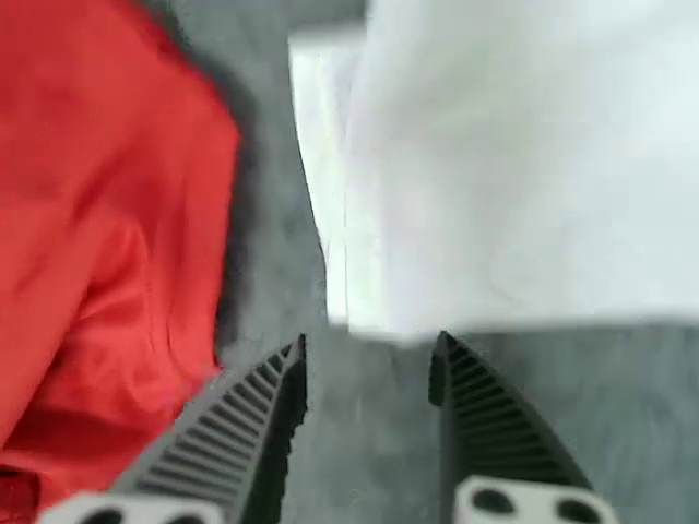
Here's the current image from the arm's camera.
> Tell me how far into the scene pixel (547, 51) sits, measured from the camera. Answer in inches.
About 6.8 in from the camera.
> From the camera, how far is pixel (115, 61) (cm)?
Close to 16.8 cm.
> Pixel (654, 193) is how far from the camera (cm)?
Depth: 18.7 cm.
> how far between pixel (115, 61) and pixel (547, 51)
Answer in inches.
About 5.8 in.
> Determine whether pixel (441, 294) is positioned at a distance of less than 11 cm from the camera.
no
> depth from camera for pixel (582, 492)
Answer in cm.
Looks like 7.3 cm.
